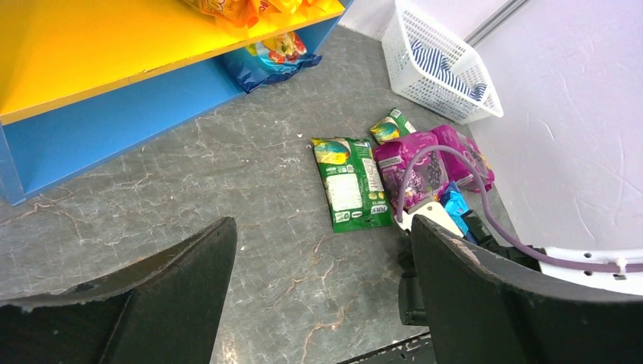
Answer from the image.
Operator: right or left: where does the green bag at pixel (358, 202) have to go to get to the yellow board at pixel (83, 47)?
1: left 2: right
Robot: 1
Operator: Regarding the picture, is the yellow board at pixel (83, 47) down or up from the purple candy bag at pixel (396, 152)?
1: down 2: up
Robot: 2
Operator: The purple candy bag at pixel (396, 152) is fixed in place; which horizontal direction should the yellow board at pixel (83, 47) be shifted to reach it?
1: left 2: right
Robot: 2
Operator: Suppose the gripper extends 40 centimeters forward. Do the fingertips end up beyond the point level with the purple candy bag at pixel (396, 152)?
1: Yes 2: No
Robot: 1
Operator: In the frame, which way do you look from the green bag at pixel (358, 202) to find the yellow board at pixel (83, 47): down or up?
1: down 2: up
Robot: 2
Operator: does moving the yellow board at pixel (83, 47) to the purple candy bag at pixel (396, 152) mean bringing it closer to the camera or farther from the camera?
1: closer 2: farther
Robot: 2
